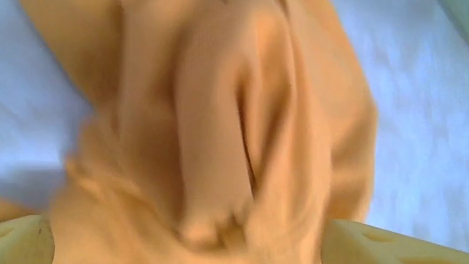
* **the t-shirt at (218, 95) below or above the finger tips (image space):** above
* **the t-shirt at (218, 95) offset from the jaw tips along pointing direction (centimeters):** 8.0
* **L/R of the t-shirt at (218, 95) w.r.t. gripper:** right
